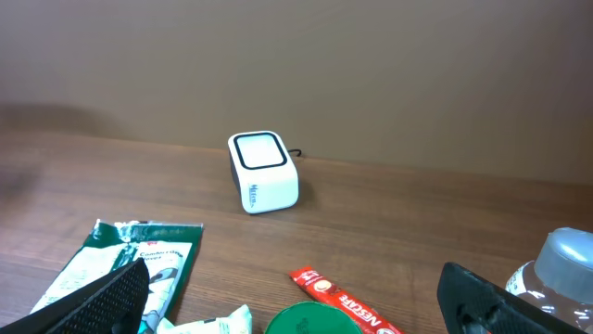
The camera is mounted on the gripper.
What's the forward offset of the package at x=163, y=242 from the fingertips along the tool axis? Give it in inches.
~8.9 inches
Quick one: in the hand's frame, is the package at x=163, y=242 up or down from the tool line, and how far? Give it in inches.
down 6.7 inches
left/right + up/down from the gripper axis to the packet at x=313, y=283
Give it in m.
right 0.020 meters, down 0.172 meters
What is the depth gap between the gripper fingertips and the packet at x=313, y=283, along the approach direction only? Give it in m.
~0.164 meters
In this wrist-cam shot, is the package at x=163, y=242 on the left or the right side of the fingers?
left
